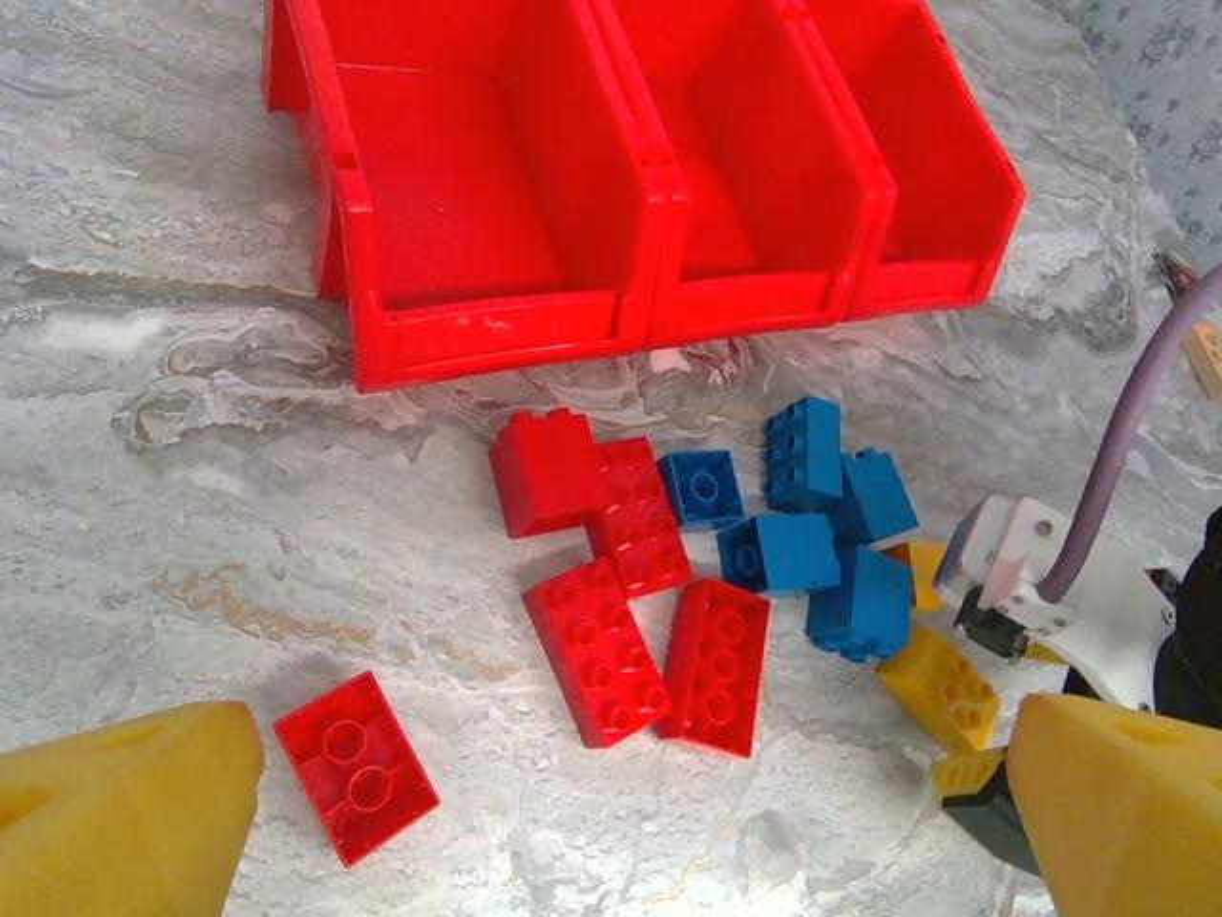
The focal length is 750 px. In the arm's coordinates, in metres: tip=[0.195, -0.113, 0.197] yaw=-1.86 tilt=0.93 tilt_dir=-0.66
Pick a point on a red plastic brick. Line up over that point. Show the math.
Red plastic brick: at (363, 778)
Spot straight below the gripper: (401, 762)
Offset right in the picture ~ -0.011 m
Offset up in the picture ~ -0.004 m
Picture right, in the arm's axes = (cos(yaw), sin(yaw)) = (cos(-1.86), sin(-1.86)) = (-0.285, -0.958)
Picture up, in the arm's axes = (-sin(yaw), cos(yaw)) = (0.958, -0.285)
Move = offset right * picture right + offset up * picture up = -0.011 * (-0.285, -0.958) + (-0.004) * (0.958, -0.285) = (-0.001, 0.012) m
Goal = tip + move = (0.195, -0.113) + (-0.001, 0.012) = (0.194, -0.101) m
Distance to move = sqrt((-0.001)**2 + 0.012**2) = 0.012 m
Lined up before moving (within 0.02 m)? 0.012 < 0.02, so yes
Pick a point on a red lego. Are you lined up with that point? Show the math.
Red lego: at (718, 635)
Spot straight below the gripper: (401, 762)
Offset right in the picture ~ 0.118 m
Offset up in the picture ~ 0.048 m
Picture right, in the arm's axes = (cos(yaw), sin(yaw)) = (cos(-1.86), sin(-1.86)) = (-0.285, -0.958)
Picture up, in the arm's axes = (-sin(yaw), cos(yaw)) = (0.958, -0.285)
Move = offset right * picture right + offset up * picture up = 0.118 * (-0.285, -0.958) + 0.048 * (0.958, -0.285) = (0.012, -0.127) m
Goal = tip + move = (0.195, -0.113) + (0.012, -0.127) = (0.207, -0.240) m
Distance to move = sqrt(0.012**2 + (-0.127)**2) = 0.128 m
Lined up (within 0.02 m)? 0.128 >= 0.02, so no
